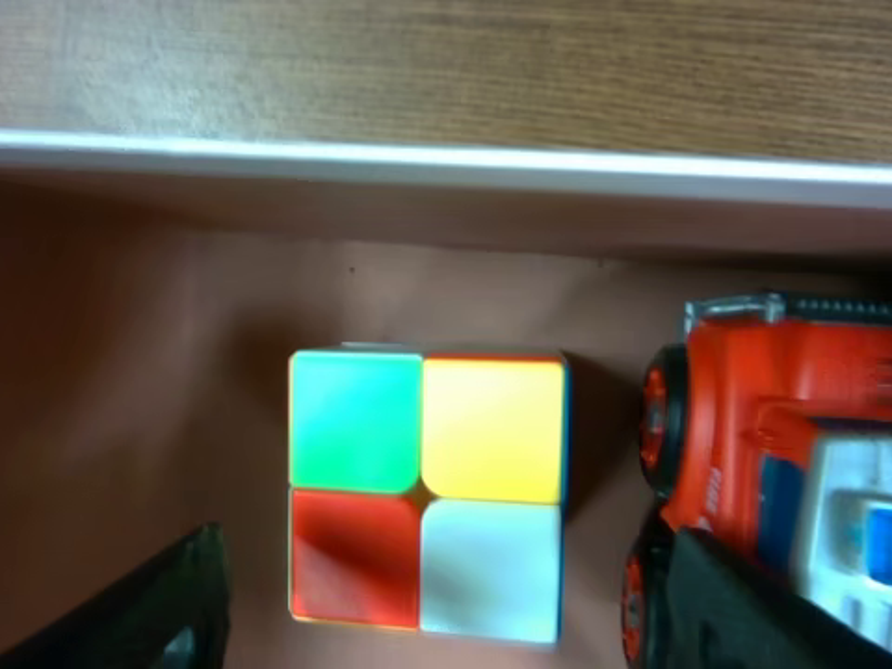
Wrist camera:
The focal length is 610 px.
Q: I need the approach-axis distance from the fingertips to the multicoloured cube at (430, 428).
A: 0.6 in
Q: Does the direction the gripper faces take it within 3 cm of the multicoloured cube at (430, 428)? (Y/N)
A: Y
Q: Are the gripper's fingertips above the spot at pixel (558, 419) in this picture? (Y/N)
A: N
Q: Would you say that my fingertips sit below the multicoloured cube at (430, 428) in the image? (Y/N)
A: Y
